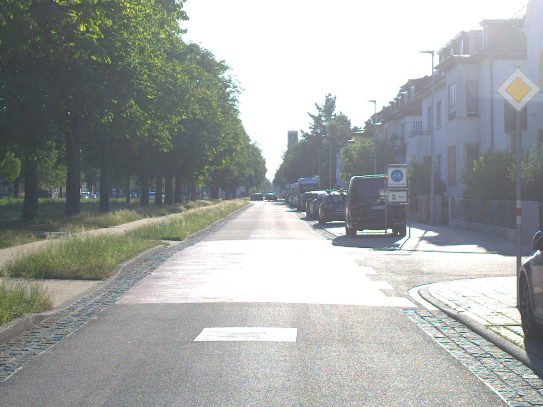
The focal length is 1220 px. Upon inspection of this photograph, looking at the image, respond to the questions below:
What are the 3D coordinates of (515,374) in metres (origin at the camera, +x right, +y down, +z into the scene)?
(2.00, 1.40, 9.99)

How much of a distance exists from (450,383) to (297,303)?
6.74 metres

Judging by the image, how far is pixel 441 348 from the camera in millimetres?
11729

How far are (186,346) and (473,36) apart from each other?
185 ft

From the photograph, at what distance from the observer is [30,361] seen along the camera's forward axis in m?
10.4

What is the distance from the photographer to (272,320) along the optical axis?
1397 cm

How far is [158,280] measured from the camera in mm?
19908

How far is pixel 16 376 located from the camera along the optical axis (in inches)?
380

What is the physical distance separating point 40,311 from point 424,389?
6.24 m

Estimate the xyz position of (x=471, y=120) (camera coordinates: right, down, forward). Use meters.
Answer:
(9.26, -3.82, 56.25)

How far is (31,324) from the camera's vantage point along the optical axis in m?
13.1

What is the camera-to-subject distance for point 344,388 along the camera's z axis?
360 inches

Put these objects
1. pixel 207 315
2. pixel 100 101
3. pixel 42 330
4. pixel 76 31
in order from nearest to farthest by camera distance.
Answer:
pixel 42 330 < pixel 207 315 < pixel 76 31 < pixel 100 101

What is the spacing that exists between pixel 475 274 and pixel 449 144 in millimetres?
47475

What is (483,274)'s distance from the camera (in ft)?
76.2

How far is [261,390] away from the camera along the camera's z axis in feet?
29.0

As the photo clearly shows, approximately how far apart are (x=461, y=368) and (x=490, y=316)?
14.8 feet

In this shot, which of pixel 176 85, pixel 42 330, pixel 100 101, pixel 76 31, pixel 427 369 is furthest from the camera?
pixel 176 85

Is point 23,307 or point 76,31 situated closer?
point 23,307

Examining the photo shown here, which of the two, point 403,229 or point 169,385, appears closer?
point 169,385

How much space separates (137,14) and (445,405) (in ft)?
90.0

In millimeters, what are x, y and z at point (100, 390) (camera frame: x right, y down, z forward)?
(-1246, 1355, 8912)

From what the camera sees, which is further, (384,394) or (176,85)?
(176,85)
